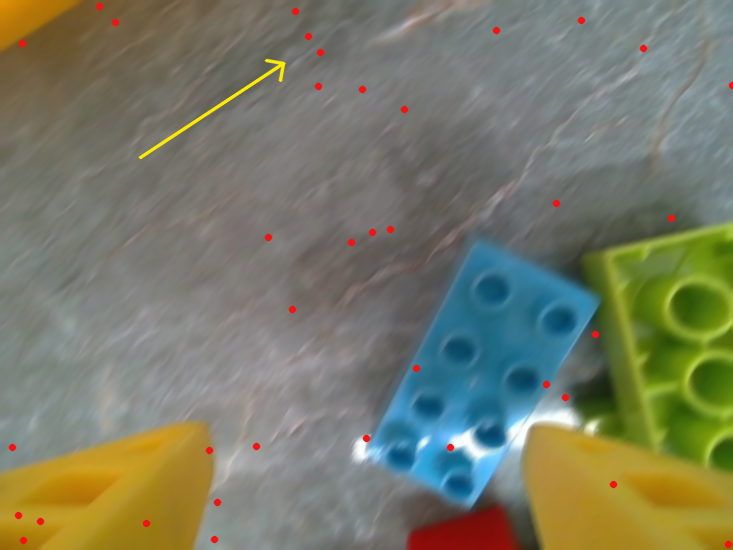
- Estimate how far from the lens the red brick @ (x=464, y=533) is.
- 13.5cm
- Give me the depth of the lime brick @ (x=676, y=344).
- 10.3cm
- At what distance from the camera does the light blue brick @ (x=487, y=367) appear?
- 10.6cm
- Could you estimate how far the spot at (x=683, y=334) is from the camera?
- 9.8cm
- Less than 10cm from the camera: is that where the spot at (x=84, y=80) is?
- No
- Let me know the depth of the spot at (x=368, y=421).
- 13.8cm
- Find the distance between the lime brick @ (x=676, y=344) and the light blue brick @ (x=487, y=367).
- 4.4cm
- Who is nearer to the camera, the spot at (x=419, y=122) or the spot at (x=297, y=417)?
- The spot at (x=419, y=122)
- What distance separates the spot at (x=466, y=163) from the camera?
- 11.6cm
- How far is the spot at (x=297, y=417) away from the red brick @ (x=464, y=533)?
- 6.1cm
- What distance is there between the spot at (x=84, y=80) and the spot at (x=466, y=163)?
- 11.0cm
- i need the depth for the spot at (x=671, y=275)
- 10.3cm
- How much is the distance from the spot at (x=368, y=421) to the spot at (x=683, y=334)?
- 8.6cm
